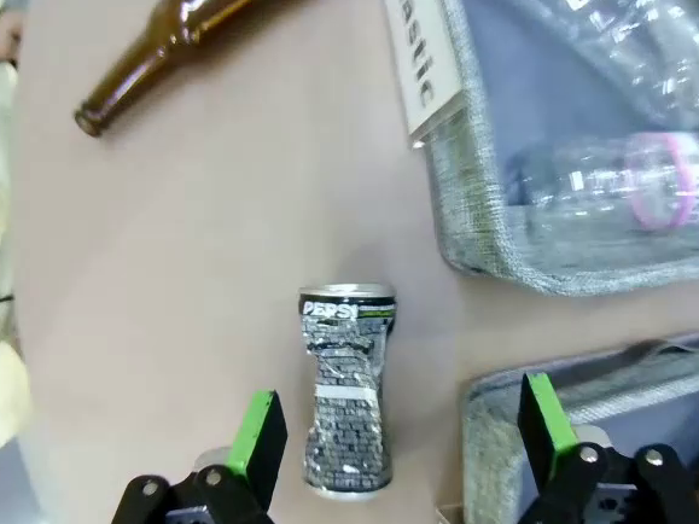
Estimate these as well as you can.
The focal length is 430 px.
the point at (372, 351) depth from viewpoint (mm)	206
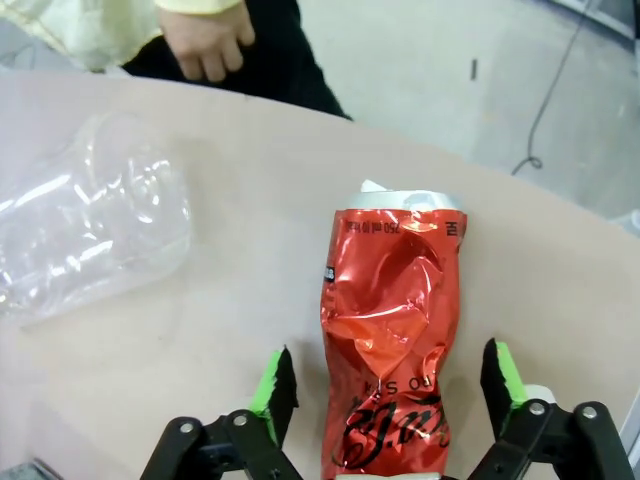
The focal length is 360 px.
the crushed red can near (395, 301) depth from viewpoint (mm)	119
